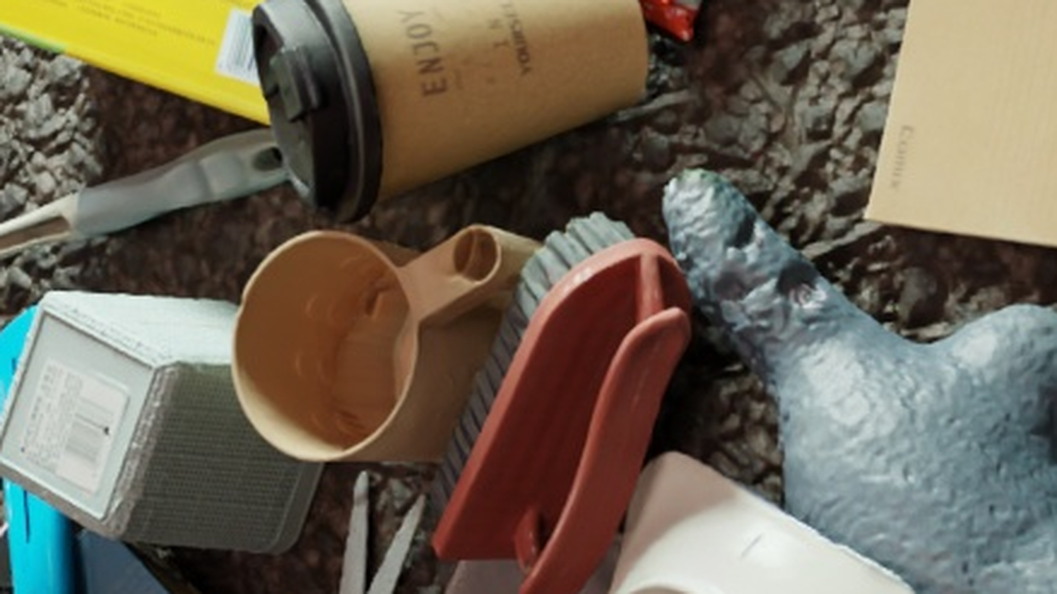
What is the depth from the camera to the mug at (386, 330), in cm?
82.9
